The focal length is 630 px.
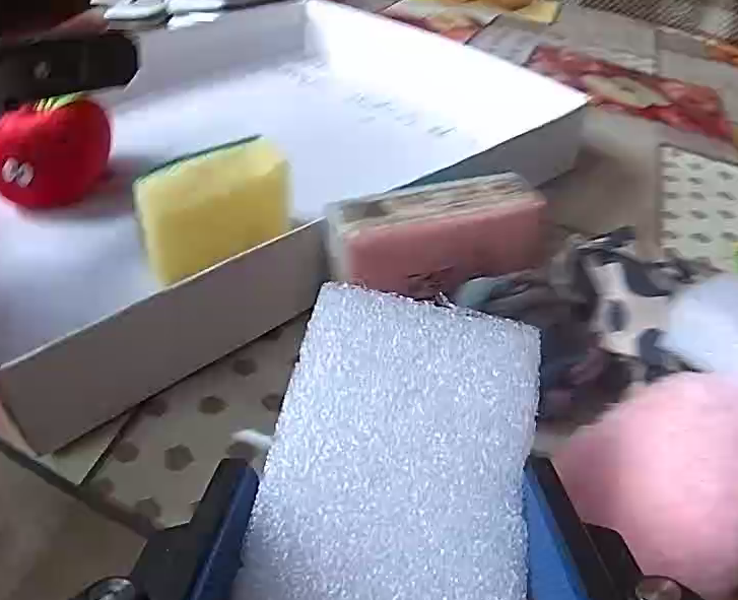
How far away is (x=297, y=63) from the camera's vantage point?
429mm

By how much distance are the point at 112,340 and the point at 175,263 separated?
6.0cm

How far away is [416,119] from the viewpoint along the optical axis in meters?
0.361

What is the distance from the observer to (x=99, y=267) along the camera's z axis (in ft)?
0.813

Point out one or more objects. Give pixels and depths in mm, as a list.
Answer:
- pink pack [439,234]: 194 mm
- white tray [149,335]: 182 mm
- white foam block [393,518]: 109 mm
- patterned cloth [606,294]: 200 mm
- pink puff [677,487]: 123 mm

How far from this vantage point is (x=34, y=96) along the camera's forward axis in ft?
0.474

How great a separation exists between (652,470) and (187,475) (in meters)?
0.130

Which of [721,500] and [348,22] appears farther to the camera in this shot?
[348,22]

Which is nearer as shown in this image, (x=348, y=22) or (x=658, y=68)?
(x=348, y=22)

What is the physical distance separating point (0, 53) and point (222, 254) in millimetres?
125

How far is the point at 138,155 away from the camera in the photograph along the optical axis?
321 millimetres

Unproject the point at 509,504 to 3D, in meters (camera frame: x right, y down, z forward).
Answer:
(0.026, 0.038, 0.111)

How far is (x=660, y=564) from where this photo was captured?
0.117 meters

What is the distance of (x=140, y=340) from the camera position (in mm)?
181

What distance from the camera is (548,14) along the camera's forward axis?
1.862ft

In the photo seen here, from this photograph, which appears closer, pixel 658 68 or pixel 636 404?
pixel 636 404

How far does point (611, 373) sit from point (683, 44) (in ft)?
1.649

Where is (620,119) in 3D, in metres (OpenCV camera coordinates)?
(0.167, -0.121, 0.383)
